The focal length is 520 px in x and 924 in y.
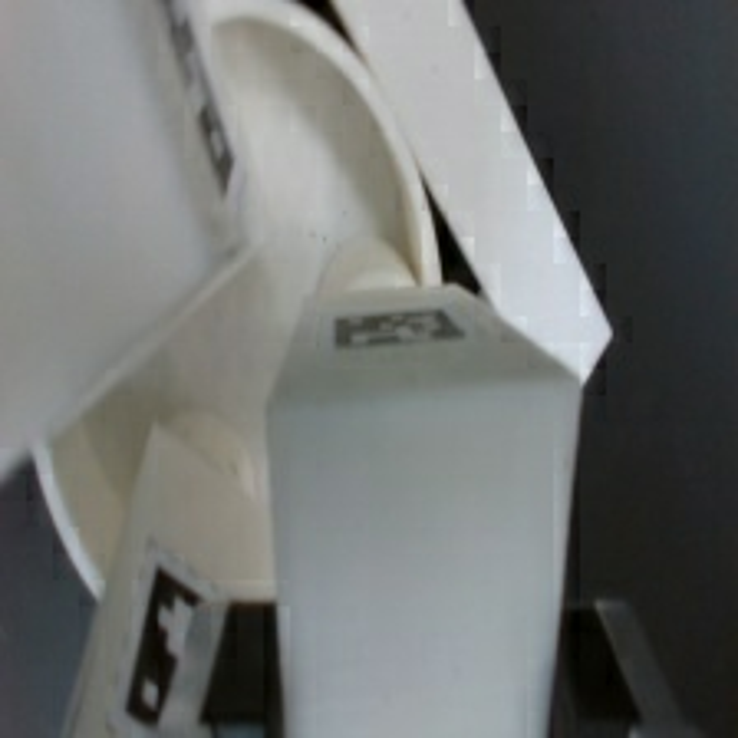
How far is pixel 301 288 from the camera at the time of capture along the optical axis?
0.484ft

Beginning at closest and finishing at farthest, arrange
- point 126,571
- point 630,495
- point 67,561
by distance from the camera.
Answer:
point 126,571
point 67,561
point 630,495

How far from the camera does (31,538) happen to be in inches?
6.28

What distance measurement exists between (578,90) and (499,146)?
4.9 cm

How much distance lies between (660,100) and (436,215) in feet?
0.253

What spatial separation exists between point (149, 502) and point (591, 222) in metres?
0.139

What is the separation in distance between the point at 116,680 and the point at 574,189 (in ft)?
0.480

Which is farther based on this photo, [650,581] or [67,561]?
[650,581]

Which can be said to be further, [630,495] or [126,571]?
[630,495]

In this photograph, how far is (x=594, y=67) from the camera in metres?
0.158

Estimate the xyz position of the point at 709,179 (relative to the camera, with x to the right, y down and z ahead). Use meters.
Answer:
(0.112, -0.034, 0.174)

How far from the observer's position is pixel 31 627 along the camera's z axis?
0.544 ft

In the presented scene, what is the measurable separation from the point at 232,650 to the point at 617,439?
16.0 centimetres

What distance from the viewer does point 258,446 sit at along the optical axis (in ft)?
0.514

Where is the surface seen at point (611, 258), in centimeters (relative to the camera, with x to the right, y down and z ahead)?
(7.9, -2.0, 17.4)

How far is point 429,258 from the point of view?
0.435 ft

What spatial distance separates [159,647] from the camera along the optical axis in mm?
106

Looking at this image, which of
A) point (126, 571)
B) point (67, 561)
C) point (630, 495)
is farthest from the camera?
point (630, 495)

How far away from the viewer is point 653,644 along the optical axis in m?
0.218

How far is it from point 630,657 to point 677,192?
130 millimetres

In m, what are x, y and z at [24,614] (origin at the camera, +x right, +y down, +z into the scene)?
(-0.110, 0.045, 0.165)

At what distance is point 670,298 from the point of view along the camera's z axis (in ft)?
0.596

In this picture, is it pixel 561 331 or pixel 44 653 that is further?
pixel 44 653
